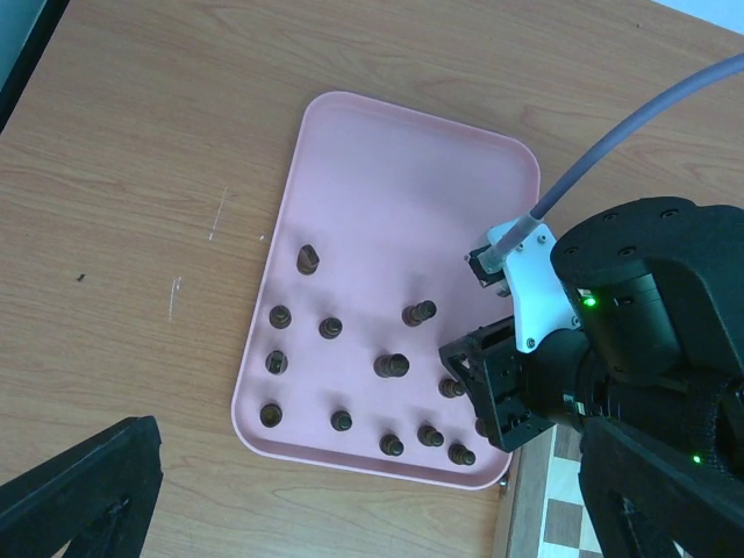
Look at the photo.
what sideways move puts the gripper in line with the pink tray at x=393, y=191, in cm? Tell me briefly.
Answer: Maybe 2.0 centimeters to the right.
How far to go forward till I'm level with the pink tray at x=393, y=191, in cm? Tell me briefly.
Answer: 32.3 centimeters more.
